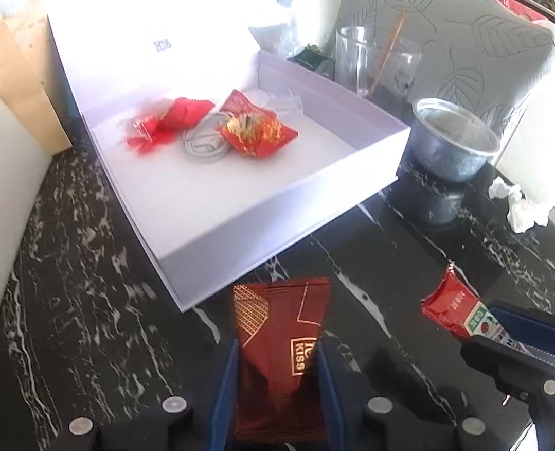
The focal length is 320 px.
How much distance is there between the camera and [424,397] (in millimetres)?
162

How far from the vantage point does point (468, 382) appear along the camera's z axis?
16.6cm

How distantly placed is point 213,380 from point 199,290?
11.7 cm

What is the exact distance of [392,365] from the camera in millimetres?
177

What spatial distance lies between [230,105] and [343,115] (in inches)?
4.87

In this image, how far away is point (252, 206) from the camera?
0.586ft

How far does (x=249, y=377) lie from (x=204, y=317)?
0.314 ft

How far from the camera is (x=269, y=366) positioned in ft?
0.36

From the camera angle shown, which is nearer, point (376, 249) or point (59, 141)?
point (376, 249)

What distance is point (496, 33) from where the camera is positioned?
0.35 metres

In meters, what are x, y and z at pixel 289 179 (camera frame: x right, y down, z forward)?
(0.010, -0.040, 0.277)

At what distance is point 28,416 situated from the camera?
0.14 meters

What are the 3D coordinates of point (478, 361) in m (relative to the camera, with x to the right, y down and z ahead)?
(0.091, 0.058, 0.111)

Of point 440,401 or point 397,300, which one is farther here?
point 397,300

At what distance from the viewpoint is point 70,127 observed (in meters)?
0.35

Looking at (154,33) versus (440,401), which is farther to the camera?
(154,33)

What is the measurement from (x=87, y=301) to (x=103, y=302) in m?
0.01

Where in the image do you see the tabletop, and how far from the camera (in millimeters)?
(83, 341), 180 millimeters
